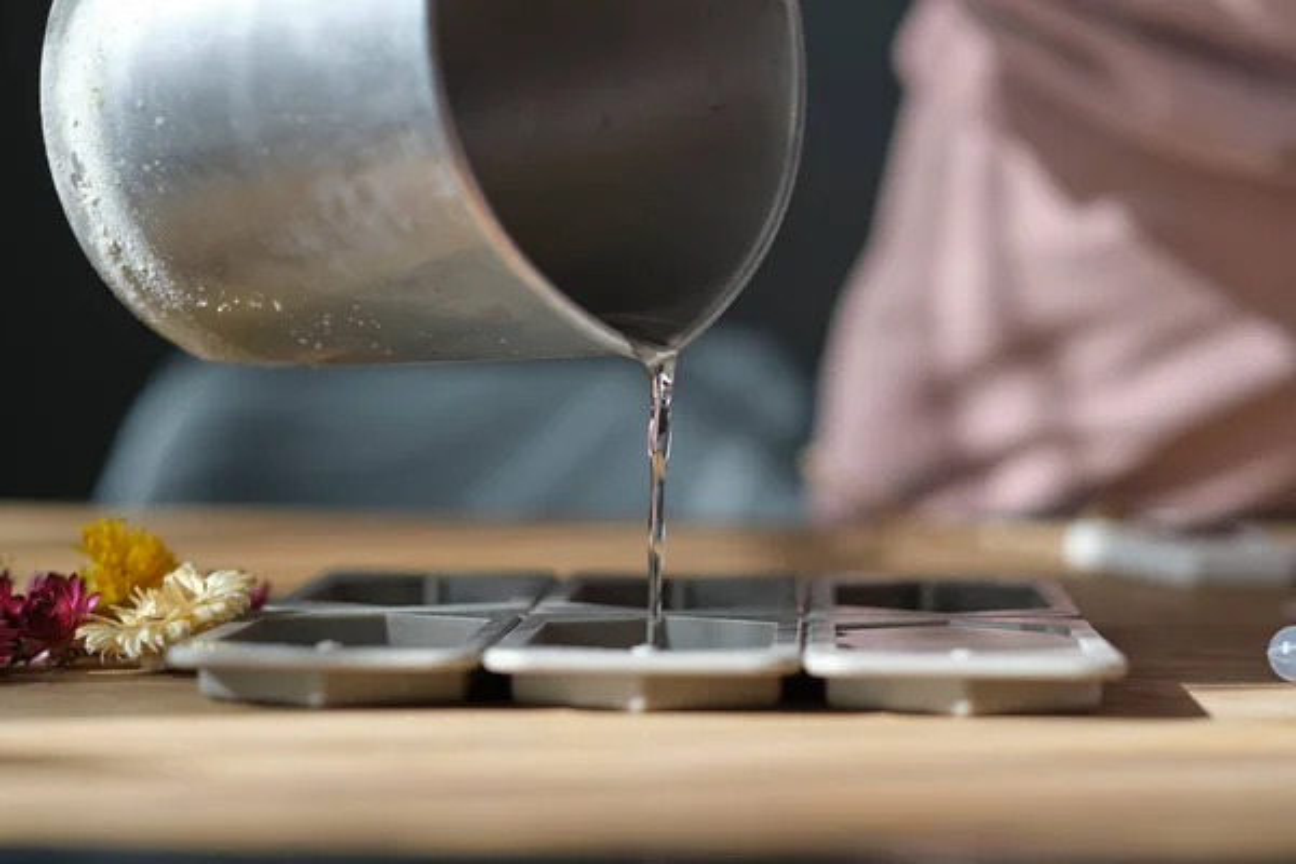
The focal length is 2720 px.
measured depth of the dried red flower at (52,616): 64.4 centimeters
viewer distance to the dried yellow flower at (169,614): 64.7 centimeters
the surface at (219,687) distance from viewpoint: 60.6 centimeters
straight-line distance the dried red flower at (52,616) to the dried yellow flower at (169,614): 2.7 centimeters
